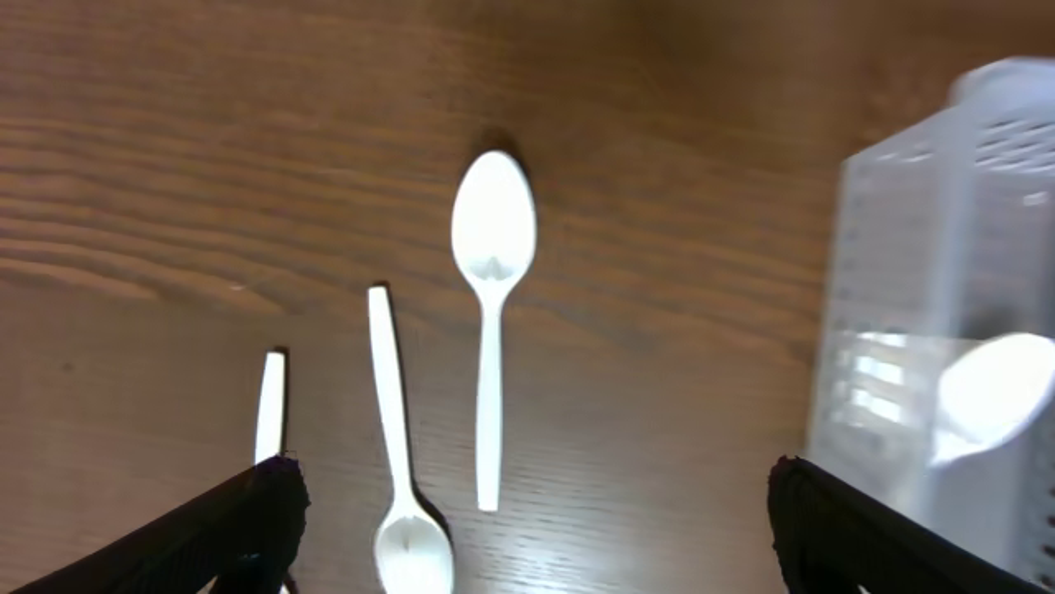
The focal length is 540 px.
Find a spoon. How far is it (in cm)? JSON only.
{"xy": [492, 220], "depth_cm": 24.3}
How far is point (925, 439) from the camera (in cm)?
16.8
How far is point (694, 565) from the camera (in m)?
0.261
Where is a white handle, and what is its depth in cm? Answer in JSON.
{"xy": [383, 329], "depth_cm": 25.1}
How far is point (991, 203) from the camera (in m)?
0.244
